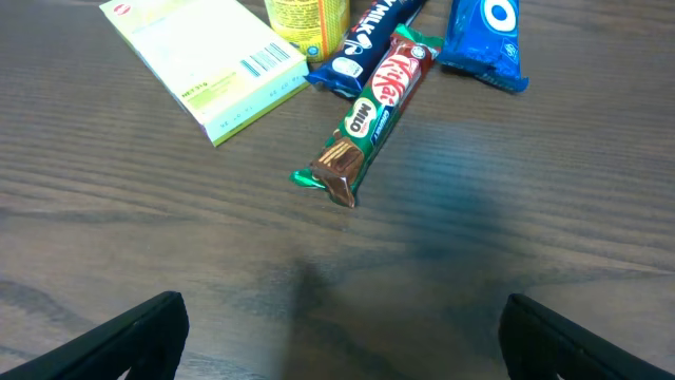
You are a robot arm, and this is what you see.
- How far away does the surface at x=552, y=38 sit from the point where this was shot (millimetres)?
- approximately 249 mm
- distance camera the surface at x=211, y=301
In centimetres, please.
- approximately 17 cm
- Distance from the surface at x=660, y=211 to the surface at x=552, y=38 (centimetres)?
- approximately 14 cm
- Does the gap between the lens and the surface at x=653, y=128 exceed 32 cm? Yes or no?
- no
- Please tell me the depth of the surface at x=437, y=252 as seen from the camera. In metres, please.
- approximately 0.18 m
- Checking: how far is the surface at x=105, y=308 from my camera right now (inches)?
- approximately 7 in
